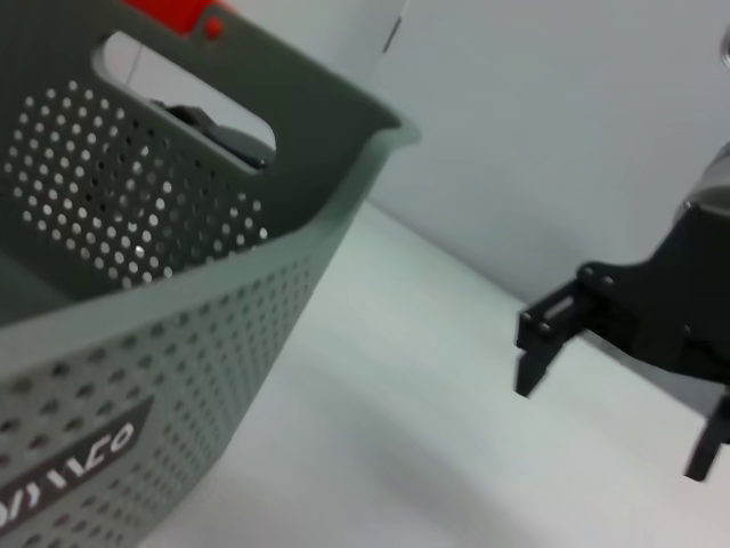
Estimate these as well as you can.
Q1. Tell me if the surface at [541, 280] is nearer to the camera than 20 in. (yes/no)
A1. no

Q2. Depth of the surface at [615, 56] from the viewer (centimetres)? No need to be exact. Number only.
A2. 71

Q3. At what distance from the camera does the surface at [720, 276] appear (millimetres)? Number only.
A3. 286

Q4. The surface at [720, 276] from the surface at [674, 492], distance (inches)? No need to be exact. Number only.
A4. 13

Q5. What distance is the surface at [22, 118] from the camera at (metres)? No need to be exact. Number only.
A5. 0.37

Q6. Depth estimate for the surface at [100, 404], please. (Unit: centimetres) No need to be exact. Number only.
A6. 17

